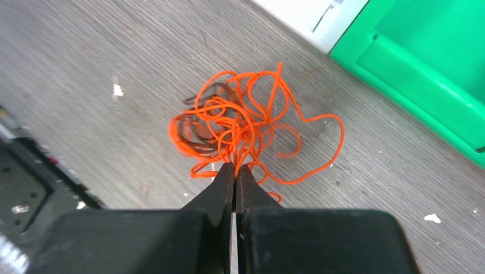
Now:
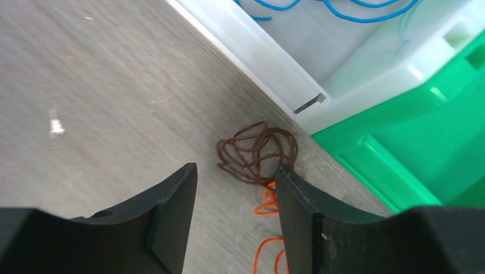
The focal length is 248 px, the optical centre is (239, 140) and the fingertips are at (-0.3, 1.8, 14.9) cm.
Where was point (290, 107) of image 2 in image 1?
[309, 27]
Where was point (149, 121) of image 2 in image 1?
[191, 75]
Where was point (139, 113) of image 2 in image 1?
[182, 69]
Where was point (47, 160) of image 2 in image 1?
[111, 121]
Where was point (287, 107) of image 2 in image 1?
[307, 29]
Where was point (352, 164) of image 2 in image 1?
[367, 68]
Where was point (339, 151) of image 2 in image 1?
[355, 58]
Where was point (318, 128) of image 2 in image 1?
[335, 39]
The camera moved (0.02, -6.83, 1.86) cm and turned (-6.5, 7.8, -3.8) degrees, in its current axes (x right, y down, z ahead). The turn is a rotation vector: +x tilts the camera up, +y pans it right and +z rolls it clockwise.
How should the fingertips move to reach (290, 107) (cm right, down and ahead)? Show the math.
Match in image 1: (309, 27)
Lens distortion: small
Corrected for the turn = (309, 27) rotated by (6.5, -7.8, 3.8) degrees = (285, -1)
Shift in y = -1 - 107 = -108 px
Pixels from centre = -1 - 140 = -141 px
Depth = (focal length * move down - pixels from centre * move ahead) / shift = (248 * (-6.83) - (-141) * 1.86) / (-108) = (-1693.84 - (-262.26)) / (-108) = -1431.58 / (-108) = 13.3 cm
Right of the camera = (x - centre x) * depth / focal length = (290 - 239) * 13.3 / 248 = 2.7 cm
Down from the camera = (y - centre y) * depth / focal length = (107 - 140) * 13.3 / 248 = -1.8 cm
Offset = (right, down, depth) - fingertips = (2.7, -1.8, 13.3) - (-0.3, 1.8, 14.9) = (3.0, -3.6, -1.6) cm
Would closing now pinch that exact spot? no
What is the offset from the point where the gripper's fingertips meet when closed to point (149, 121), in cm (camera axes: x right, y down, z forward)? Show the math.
Match in image 1: (191, 75)
Lens distortion: small
Corrected for the turn = (191, 75) rotated by (6.5, -7.8, 3.8) degrees = (158, 36)
Shift in y = 36 - 121 = -85 px
Pixels from centre = 36 - 140 = -104 px
Depth = (focal length * move down - pixels from centre * move ahead) / shift = (248 * (-6.83) - (-104) * 1.86) / (-85) = (-1693.84 - (-193.44)) / (-85) = -1500.4 / (-85) = 17.7 cm
Right of the camera = (x - centre x) * depth / focal length = (149 - 239) * 17.7 / 248 = -6.4 cm
Down from the camera = (y - centre y) * depth / focal length = (121 - 140) * 17.7 / 248 = -1.4 cm
Offset = (right, down, depth) - fingertips = (-6.4, -1.4, 17.7) - (-0.3, 1.8, 14.9) = (-6.1, -3.2, 2.8) cm
Would closing now pinch that exact spot? no
